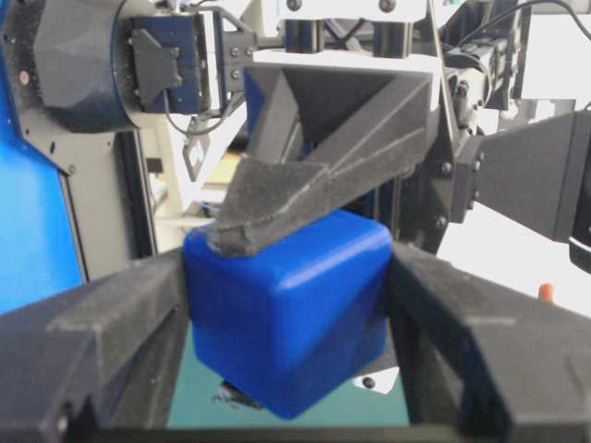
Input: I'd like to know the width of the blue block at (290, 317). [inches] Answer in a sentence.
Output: The real width of the blue block at (290, 317) is roughly 1.8 in.
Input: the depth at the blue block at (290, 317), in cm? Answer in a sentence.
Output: From the viewpoint of this photo, the blue block at (290, 317) is 11.8 cm away.
